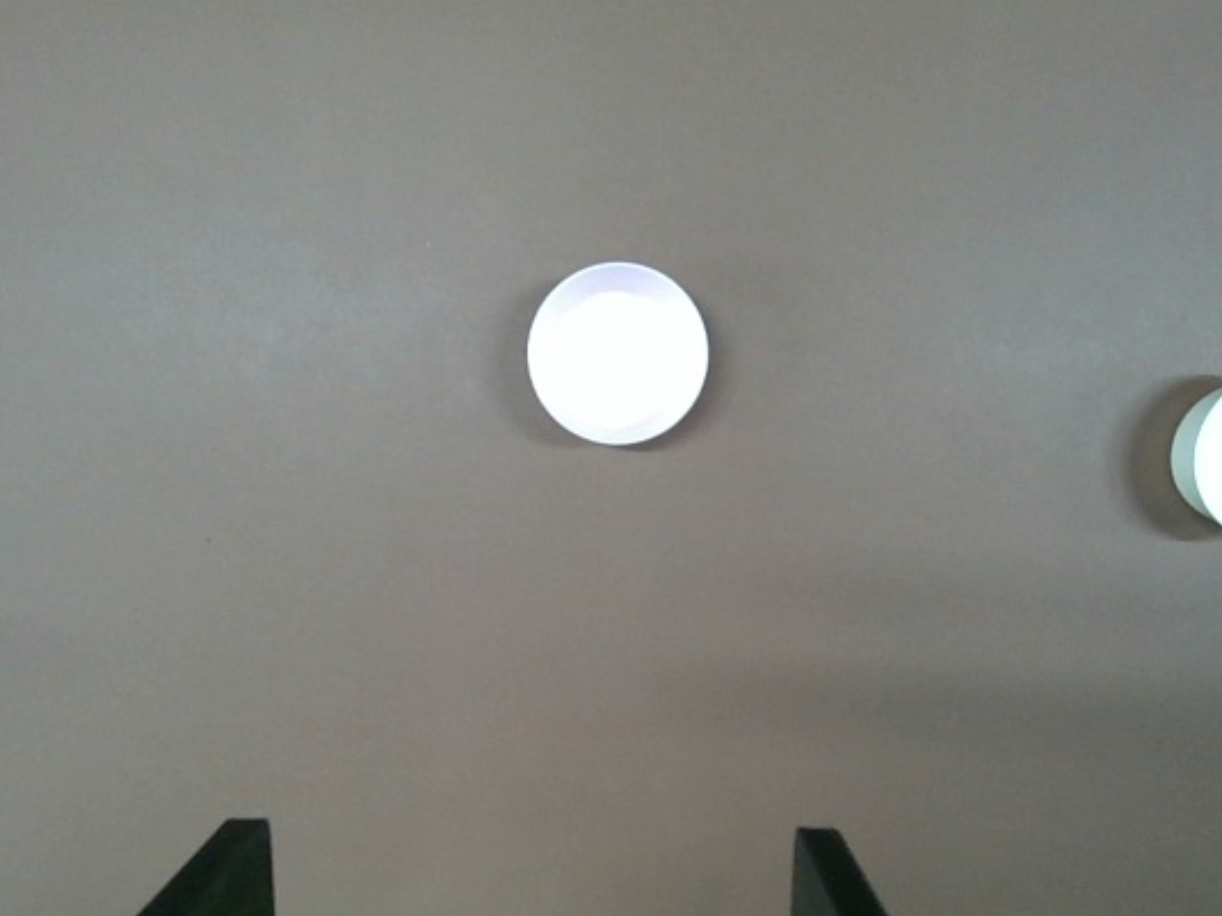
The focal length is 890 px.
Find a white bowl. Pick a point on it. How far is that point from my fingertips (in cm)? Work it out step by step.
Where the fingertips would meet: at (534, 879), depth ≈ 16.4 cm
White bowl: at (620, 341), depth ≈ 62.5 cm
Forward = object depth - fingertip depth = 62.5 - 16.4 = 46.1 cm
Right of the fingertips ≈ 3.2 cm
Down from the fingertips ≈ -20.5 cm
Straight-line distance = √(forward² + right² + down²) = √(46.1² + 3.2² + (-20.5)²) = 50.6 cm
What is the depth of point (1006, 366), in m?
0.63
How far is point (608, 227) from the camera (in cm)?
62.5
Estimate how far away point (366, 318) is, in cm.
63.3
